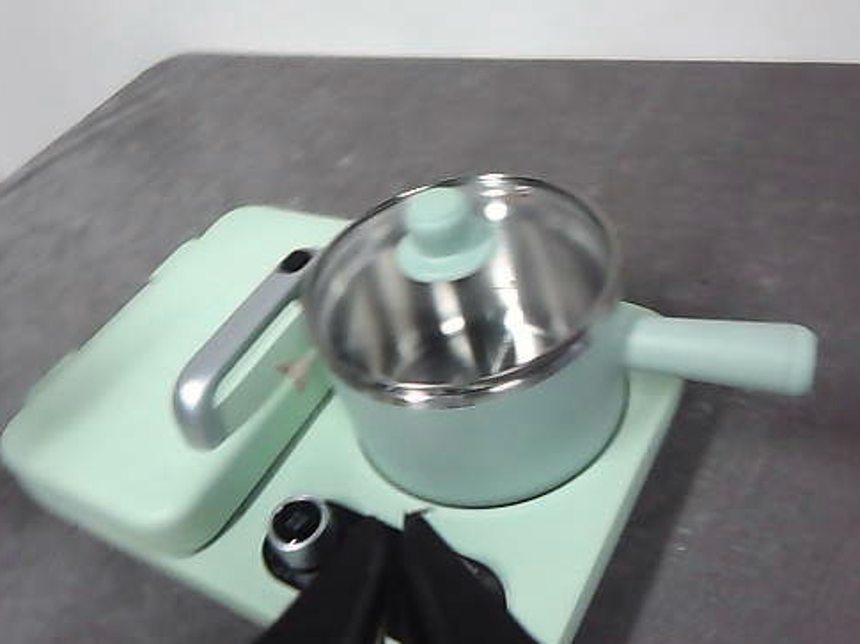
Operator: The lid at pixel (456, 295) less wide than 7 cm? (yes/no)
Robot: No
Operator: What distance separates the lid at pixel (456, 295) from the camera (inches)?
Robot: 16.2
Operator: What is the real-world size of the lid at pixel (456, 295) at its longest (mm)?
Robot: 152
